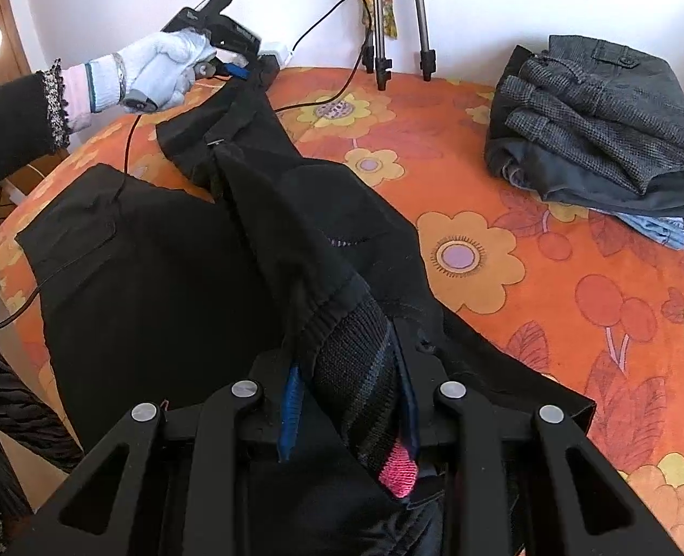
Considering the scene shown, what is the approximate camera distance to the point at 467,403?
0.237ft

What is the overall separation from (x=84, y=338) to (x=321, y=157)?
29.4 centimetres

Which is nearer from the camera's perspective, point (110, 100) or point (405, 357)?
point (405, 357)

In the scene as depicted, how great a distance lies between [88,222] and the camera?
311 millimetres

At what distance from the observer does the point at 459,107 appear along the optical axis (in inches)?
15.43

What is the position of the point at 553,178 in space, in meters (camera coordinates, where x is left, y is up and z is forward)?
(-0.179, 0.080, 0.233)

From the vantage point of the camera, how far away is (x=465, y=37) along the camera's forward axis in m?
0.388

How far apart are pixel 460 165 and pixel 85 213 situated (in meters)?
0.448

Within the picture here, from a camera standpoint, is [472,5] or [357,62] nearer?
[472,5]

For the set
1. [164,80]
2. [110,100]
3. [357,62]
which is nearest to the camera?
[110,100]

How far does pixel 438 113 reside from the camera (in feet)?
1.258

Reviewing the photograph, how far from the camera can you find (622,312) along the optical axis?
0.634ft

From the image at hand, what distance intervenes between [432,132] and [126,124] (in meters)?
0.618

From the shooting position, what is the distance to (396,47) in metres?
0.452

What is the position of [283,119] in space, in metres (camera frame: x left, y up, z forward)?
(0.080, 0.211, 0.411)

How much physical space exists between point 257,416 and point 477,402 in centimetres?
5.3

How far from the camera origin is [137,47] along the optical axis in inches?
9.55

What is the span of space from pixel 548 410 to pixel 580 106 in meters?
0.287

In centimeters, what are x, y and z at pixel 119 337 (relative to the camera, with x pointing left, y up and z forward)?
(16.9, -5.0, 21.3)

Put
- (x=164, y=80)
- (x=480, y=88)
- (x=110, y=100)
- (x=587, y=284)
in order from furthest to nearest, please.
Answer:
(x=480, y=88)
(x=164, y=80)
(x=110, y=100)
(x=587, y=284)

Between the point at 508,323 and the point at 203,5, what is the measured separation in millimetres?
466

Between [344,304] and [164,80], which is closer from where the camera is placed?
[344,304]

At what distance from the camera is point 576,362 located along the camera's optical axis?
7.10 inches
